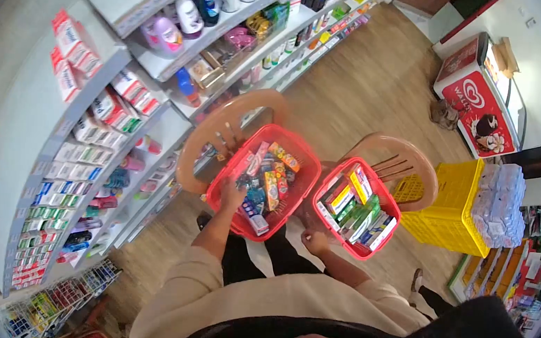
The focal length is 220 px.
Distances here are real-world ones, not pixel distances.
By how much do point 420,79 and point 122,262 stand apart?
3.031m

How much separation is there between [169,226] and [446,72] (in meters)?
2.763

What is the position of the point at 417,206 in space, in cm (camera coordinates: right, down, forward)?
(62.8, 16.8, 75.8)

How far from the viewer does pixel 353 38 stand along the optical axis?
148.5 centimetres

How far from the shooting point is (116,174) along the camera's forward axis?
559mm

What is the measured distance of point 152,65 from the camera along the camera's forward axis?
0.351 meters

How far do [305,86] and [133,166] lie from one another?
1231mm

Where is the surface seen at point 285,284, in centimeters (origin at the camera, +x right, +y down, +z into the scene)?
(2.5, 18.4, 30.8)

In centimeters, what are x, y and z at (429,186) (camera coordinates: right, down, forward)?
(59.0, 7.7, 63.6)

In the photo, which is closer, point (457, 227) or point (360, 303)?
point (360, 303)

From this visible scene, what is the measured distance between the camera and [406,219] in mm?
1318

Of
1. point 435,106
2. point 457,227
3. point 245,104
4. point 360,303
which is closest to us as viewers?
point 360,303

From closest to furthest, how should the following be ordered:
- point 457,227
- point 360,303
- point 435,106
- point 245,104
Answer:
point 360,303 < point 245,104 < point 457,227 < point 435,106

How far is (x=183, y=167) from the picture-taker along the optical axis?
58.1 cm

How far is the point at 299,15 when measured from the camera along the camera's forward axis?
0.683 meters

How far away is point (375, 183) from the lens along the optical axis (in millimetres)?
838

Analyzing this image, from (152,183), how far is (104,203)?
11.24 inches

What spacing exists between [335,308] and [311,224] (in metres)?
0.721

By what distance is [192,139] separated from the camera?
1.830ft

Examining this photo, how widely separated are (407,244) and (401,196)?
1.367 ft

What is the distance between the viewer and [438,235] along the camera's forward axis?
3.421ft

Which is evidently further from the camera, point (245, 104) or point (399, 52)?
point (399, 52)
